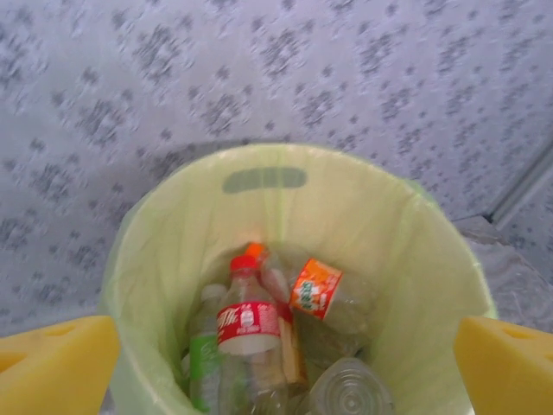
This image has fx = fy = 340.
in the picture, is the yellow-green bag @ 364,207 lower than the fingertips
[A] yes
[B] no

B

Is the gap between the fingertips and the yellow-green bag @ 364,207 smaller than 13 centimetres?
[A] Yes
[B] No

B

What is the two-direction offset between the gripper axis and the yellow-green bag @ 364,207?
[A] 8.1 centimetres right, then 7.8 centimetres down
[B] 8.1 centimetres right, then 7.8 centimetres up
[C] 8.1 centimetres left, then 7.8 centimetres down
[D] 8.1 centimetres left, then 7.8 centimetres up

A

